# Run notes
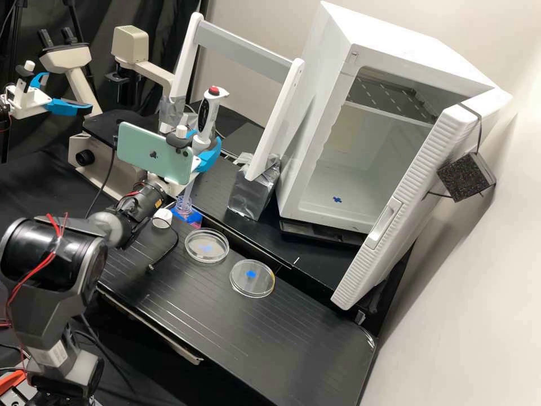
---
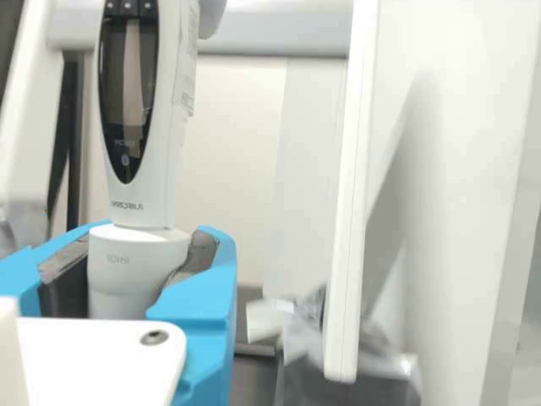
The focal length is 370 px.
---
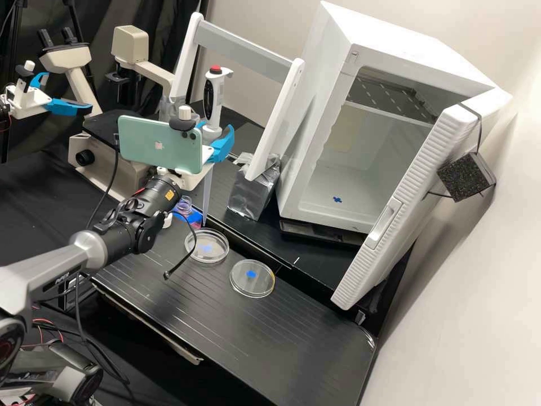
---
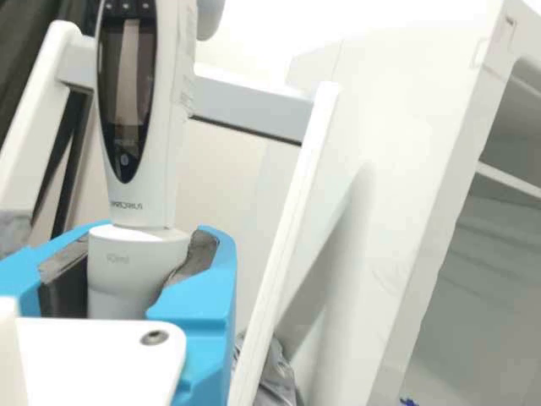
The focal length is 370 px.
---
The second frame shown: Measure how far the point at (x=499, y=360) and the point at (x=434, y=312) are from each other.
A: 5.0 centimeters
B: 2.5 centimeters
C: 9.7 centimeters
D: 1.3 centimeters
A
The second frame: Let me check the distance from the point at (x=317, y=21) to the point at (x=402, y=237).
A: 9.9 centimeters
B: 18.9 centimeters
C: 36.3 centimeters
B
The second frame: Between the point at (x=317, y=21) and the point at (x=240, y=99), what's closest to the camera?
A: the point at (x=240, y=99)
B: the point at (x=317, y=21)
B
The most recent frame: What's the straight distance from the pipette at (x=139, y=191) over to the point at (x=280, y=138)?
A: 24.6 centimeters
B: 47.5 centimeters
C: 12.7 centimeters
A
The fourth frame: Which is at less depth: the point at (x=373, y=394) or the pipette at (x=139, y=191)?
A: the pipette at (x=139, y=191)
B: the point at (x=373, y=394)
A
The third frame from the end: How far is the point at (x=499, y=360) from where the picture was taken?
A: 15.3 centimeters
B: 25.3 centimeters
B
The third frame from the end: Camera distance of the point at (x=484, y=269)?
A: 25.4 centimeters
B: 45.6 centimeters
A
